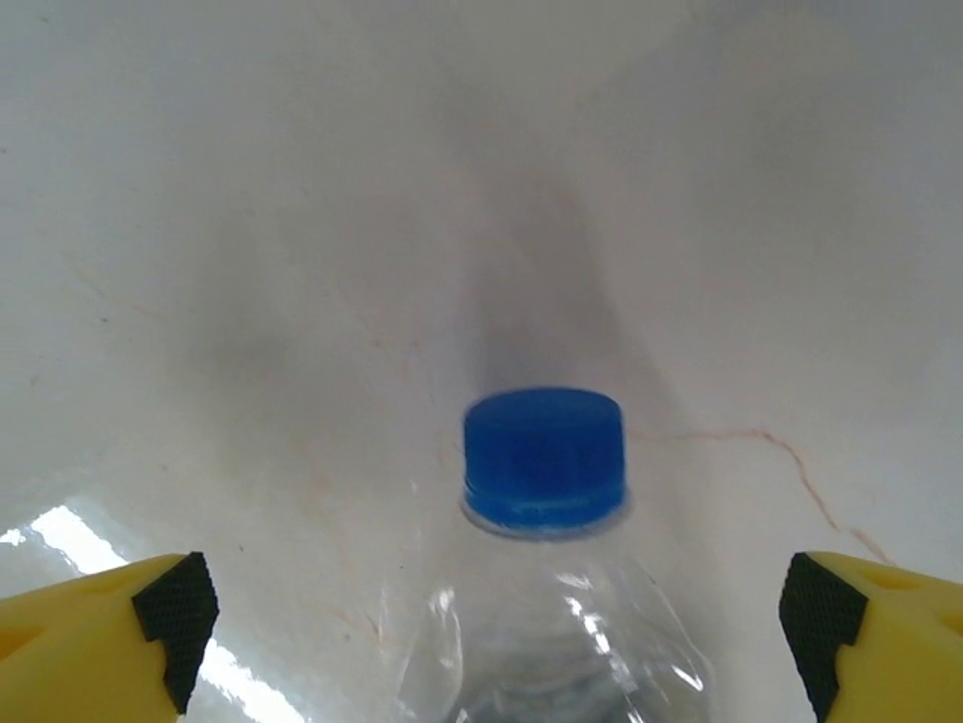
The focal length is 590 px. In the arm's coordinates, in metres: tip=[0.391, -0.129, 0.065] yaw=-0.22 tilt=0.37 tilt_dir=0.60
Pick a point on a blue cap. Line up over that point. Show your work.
Blue cap: pixel (546, 445)
Where the gripper would land: (440, 476)
Error right in the picture ≈ 0.011 m
Error up in the picture ≈ 0.019 m
Picture right, in the arm's axes = (cos(yaw), sin(yaw)) = (cos(-0.22), sin(-0.22)) = (0.976, -0.218)
Picture up, in the arm's axes = (-sin(yaw), cos(yaw)) = (0.218, 0.976)
Move = error right × picture right + error up × picture up = 0.011 × (0.976, -0.218) + 0.019 × (0.218, 0.976) = (0.015, 0.016) m
Goal = tip + move = (0.391, -0.129) + (0.015, 0.016) = (0.406, -0.113) m
Distance to move = √(0.015² + 0.016²) = 0.022 m
Already lined up (within 0.02 m)? 0.022 ≥ 0.02, so no
